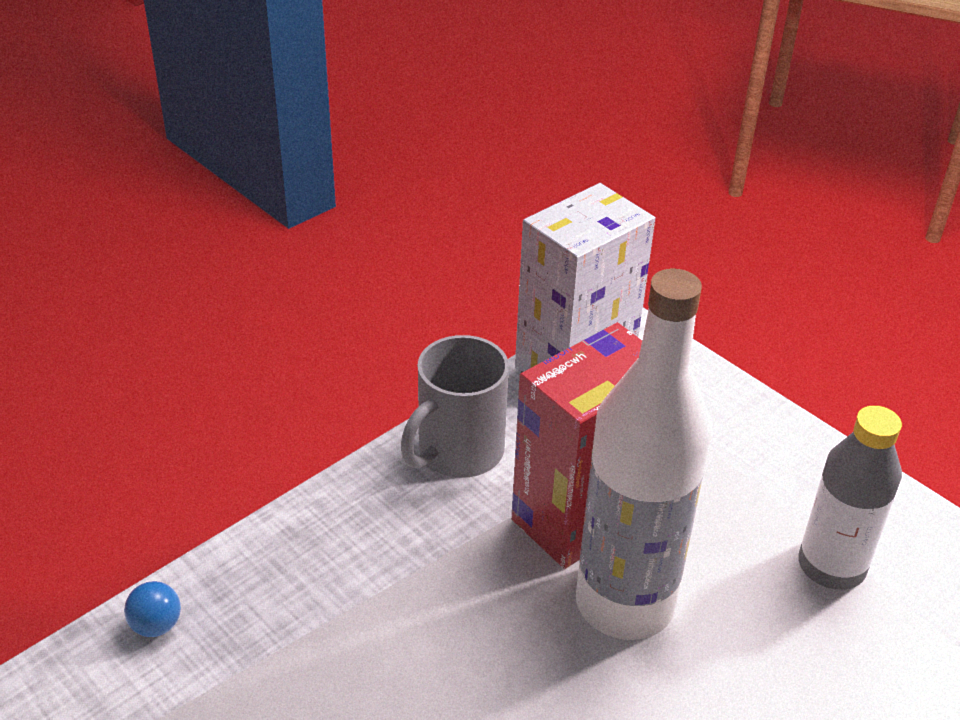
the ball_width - 3.9 cm
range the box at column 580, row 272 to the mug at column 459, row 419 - 15.4 cm
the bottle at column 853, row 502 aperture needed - 5.2 cm
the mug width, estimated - 7.2 cm
